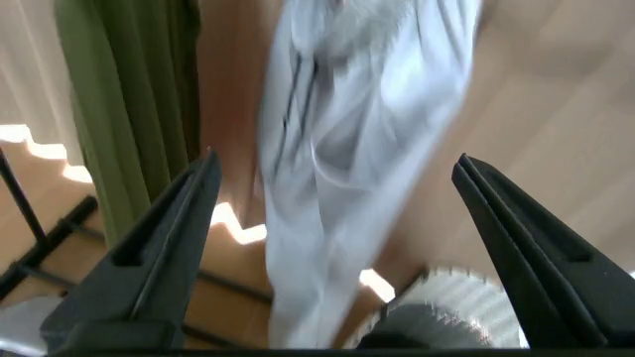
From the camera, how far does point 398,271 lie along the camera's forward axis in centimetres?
98.0

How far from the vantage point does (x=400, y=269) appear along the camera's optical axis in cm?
97.2

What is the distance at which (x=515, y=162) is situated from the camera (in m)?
0.758

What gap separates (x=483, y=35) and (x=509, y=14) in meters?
0.049

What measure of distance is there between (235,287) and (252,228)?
0.195m

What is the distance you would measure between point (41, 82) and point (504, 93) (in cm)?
116.5

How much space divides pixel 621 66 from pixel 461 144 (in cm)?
30.5

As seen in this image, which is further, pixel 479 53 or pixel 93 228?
pixel 93 228

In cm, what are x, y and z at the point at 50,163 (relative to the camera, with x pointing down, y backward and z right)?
(-5.2, -101.7, -84.6)

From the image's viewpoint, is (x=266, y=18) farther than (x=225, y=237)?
No

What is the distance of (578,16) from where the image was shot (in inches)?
21.28

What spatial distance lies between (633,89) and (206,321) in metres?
1.088

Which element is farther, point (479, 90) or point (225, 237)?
point (225, 237)

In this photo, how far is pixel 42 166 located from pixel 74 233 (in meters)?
0.265

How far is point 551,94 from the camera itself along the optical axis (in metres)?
0.639

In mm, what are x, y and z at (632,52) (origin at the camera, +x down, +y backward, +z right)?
(-228, -569, 570)

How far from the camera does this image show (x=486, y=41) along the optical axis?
0.583m

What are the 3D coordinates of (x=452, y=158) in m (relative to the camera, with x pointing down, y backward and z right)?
(-0.050, -0.756, 0.326)

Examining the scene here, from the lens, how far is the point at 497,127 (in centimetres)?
70.5

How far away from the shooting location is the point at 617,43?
0.563m

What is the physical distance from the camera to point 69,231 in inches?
36.91
